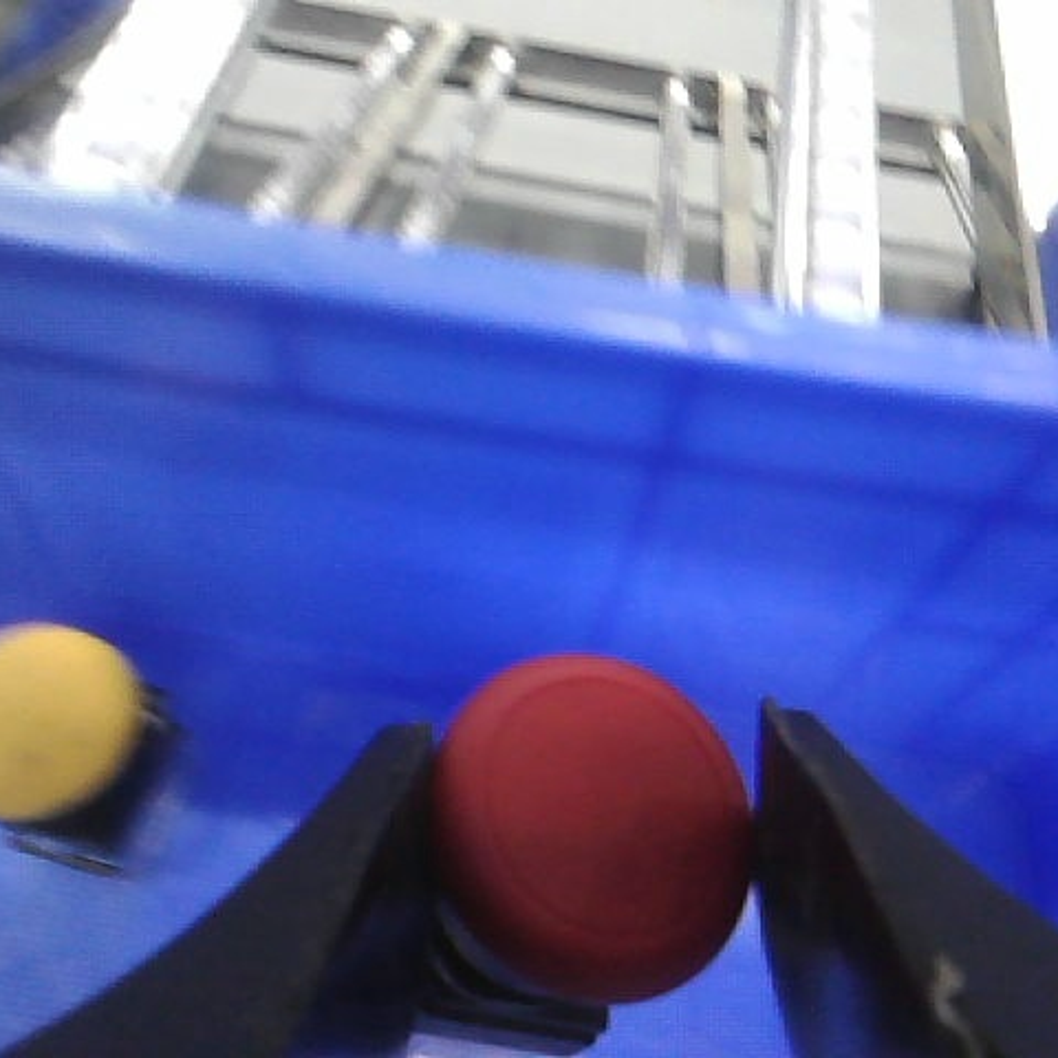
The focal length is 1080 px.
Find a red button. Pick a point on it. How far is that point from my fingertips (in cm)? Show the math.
Where the fingertips would meet: pixel (596, 799), depth ≈ 11.7 cm
Red button: pixel (594, 836), depth ≈ 11.5 cm
Ahead = object depth - fingertip depth = 11.5 - 11.7 = -0.2 cm
Right of the fingertips ≈ 0.0 cm
Down from the fingertips ≈ 0.3 cm
Straight-line distance = sqrt(ahead^2 + right^2 + down^2) = sqrt((-0.2)^2 + 0.0^2 + 0.3^2) = 0.4 cm
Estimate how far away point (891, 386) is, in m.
0.174
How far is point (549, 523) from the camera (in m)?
0.216
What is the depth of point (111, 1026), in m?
0.065
